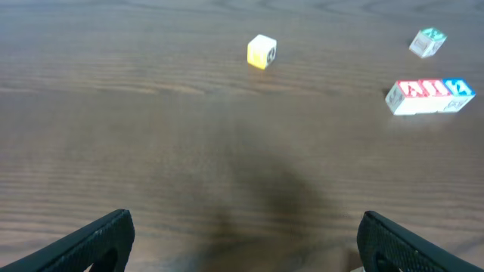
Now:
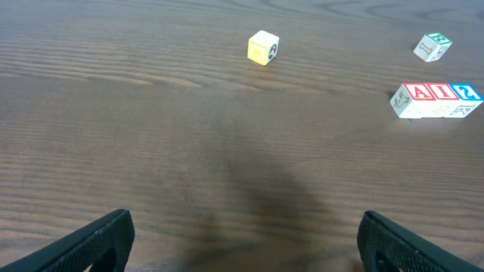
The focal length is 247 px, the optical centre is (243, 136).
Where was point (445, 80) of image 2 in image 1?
[439, 75]
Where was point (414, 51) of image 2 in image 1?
[410, 48]
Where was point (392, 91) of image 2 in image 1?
[387, 88]
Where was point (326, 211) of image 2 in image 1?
[324, 206]
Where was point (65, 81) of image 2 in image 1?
[78, 93]
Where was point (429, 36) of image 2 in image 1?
[423, 33]
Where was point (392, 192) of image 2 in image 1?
[386, 186]
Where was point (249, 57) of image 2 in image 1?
[248, 61]
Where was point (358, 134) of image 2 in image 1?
[354, 132]
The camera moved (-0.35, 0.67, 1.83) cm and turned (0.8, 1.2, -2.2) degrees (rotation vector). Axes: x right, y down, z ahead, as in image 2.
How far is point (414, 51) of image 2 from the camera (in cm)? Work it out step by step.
Match in image 1: (410, 48)
Lens distortion: small
Without the rotation = (410, 48) rotated by (-0.8, -1.2, 2.2) degrees = (405, 59)
Disparity in x = 405 − 414 = -9 px, too small to triangulate
Depth by eye ≈ 38.8 cm
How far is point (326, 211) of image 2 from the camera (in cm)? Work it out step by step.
Match in image 1: (324, 206)
Lens distortion: small
Without the rotation = (324, 206) rotated by (-0.8, -1.2, 2.2) degrees = (316, 212)
Disparity in x = 316 − 326 = -10 px
Pixels from centre = 316 − 243 = 73 px
Depth = (focal length × move right − pixels from centre × move ahead) / disparity = (247 × (-0.35) − 73 × 1.83) / (-10) = (-86.45 − 133.59) / (-10) = -220.04 / (-10) = 22.0 cm
